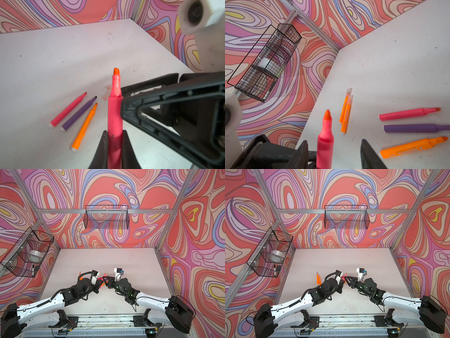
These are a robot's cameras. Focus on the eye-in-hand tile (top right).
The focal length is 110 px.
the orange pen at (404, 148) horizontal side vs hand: right
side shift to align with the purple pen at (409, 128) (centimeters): right by 15.9
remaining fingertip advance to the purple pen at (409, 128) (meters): 0.093
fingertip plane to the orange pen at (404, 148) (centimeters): 7.0
